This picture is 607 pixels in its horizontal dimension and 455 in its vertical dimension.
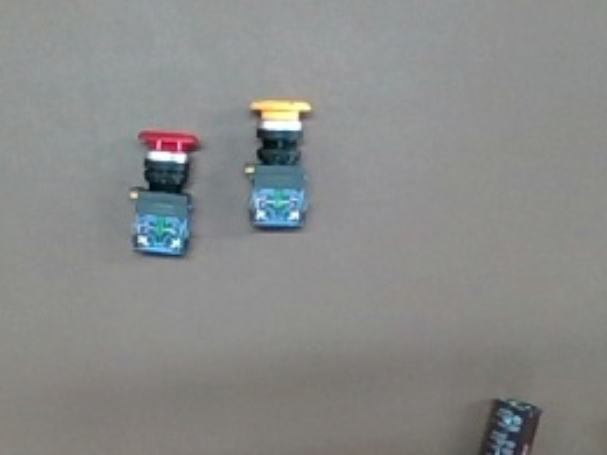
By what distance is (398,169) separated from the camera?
0.62 m

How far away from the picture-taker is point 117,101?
60.4 centimetres

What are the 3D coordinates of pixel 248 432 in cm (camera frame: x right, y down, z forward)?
(-3.8, 14.3, 61.6)

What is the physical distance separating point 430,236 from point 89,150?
0.771 ft

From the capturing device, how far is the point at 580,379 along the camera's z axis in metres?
0.63

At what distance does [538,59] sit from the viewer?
620 mm

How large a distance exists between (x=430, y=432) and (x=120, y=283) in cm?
23.8

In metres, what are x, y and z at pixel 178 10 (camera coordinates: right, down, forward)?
(-0.082, -0.139, 0.605)

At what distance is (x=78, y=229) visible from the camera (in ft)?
1.98

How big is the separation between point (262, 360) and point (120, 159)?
166 millimetres

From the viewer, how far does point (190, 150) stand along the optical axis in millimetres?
587

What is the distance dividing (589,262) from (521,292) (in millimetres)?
49

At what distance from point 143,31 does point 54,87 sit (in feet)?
0.23

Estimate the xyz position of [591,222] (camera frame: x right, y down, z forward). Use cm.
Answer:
(19.2, -0.1, 62.6)

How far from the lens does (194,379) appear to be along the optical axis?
0.61m

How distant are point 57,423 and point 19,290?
0.314ft

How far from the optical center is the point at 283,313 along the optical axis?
61.5 centimetres

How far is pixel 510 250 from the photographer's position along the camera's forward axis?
623 mm
